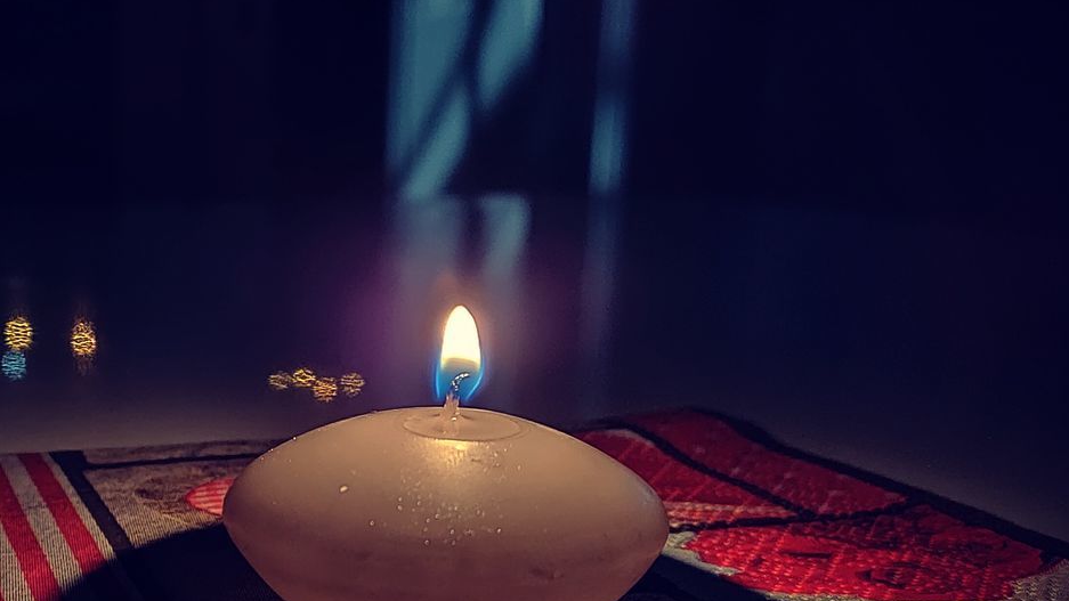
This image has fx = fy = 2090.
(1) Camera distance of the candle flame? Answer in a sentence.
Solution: Looking through the camera, the candle flame is about 25.2 centimetres away.
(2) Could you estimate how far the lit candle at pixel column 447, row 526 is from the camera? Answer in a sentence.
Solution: Relative to the camera, the lit candle at pixel column 447, row 526 sits at a depth of 22.7 centimetres.
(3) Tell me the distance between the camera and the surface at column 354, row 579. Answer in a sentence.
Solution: From the viewpoint of this photo, the surface at column 354, row 579 is 22.9 centimetres away.
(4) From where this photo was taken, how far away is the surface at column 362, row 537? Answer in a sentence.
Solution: The surface at column 362, row 537 lies at roughly 22.8 centimetres from the camera.
